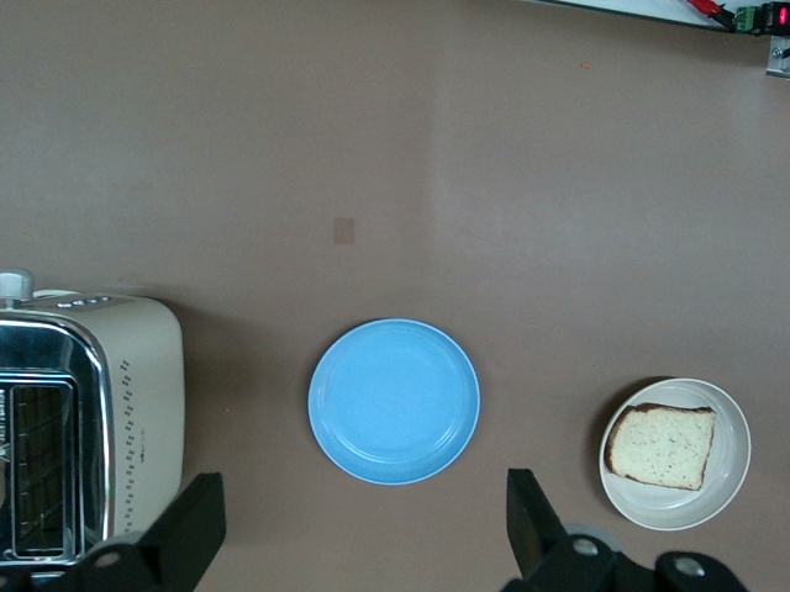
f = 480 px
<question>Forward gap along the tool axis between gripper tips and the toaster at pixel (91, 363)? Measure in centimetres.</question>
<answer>about 20.2cm</answer>
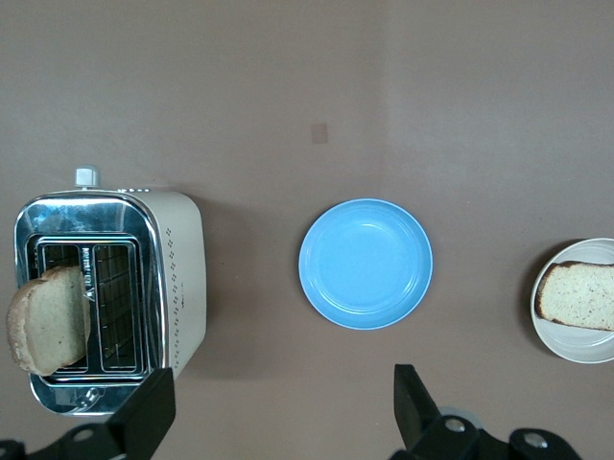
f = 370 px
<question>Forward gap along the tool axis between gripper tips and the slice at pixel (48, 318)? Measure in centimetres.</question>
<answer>about 19.8cm</answer>
